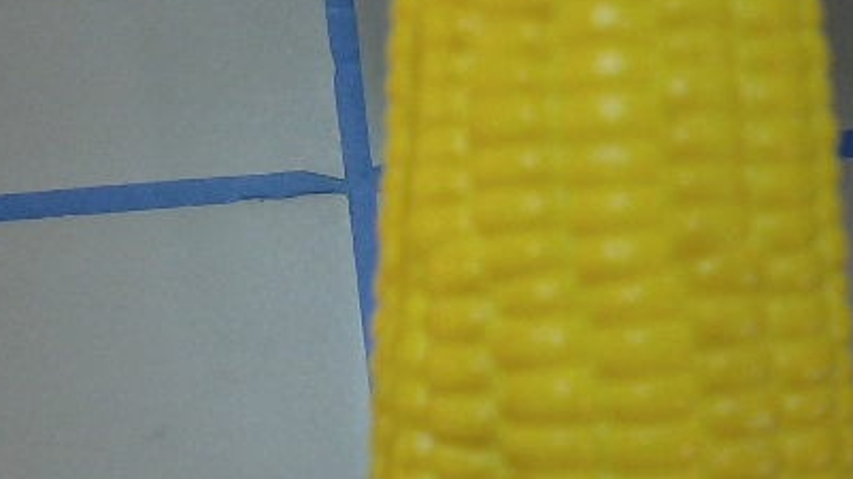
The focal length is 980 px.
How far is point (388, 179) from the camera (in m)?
0.10
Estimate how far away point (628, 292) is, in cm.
8.9
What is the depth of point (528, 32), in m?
0.09
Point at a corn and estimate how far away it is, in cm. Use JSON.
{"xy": [620, 448], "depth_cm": 8.8}
